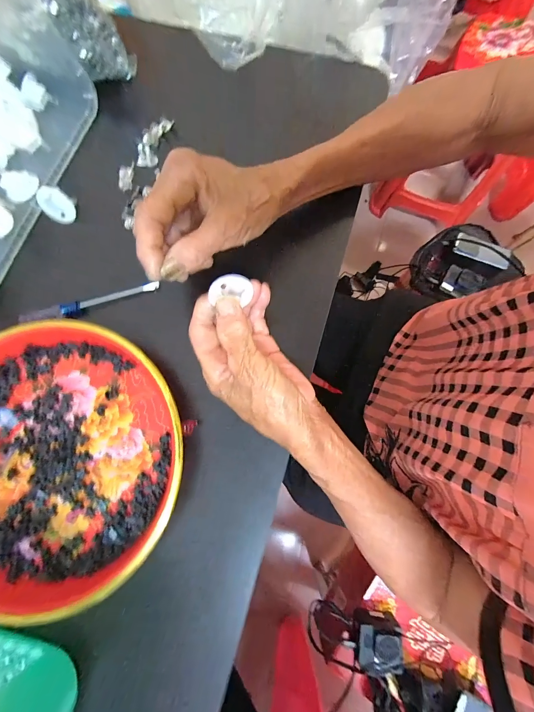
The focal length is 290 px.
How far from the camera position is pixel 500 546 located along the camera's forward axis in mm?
188

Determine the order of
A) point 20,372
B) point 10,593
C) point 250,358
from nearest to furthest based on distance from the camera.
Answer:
point 250,358, point 10,593, point 20,372

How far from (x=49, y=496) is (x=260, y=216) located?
0.284 m

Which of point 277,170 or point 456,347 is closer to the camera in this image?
point 277,170

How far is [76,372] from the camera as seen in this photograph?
0.860ft

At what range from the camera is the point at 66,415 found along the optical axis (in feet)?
0.835

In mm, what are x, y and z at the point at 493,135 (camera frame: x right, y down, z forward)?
(194, -188, 246)

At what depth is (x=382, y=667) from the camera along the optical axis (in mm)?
508

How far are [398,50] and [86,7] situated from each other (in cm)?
37.6

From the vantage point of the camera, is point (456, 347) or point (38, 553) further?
point (456, 347)

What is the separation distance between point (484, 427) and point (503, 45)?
3.443ft

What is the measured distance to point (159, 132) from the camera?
0.312m

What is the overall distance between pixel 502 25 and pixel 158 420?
1.189 meters

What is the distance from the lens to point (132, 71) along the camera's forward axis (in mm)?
332

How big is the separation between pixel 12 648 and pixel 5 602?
32 millimetres

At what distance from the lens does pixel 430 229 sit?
117.7cm

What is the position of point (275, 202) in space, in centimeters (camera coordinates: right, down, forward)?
(0.6, -11.7, 21.9)

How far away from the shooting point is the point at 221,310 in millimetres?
199

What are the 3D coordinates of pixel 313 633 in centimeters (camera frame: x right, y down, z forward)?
(9.0, 53.9, 55.9)

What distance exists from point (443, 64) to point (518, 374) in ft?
3.080

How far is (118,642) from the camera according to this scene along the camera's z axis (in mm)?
317

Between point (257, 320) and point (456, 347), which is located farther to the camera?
point (456, 347)

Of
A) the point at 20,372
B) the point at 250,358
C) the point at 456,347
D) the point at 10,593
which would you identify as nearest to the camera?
the point at 250,358
